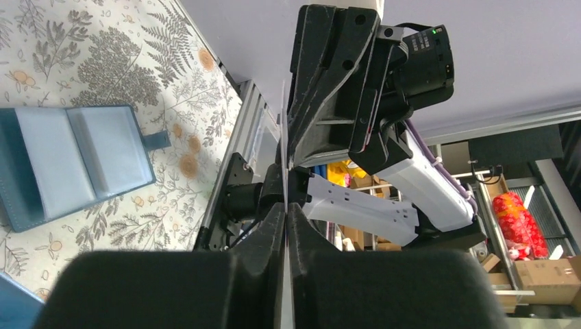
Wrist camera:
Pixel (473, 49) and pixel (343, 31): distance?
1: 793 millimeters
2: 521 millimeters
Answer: 2
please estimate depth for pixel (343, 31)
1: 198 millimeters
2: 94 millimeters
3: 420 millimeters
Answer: 1
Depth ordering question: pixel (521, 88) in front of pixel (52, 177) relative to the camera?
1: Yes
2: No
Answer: 2
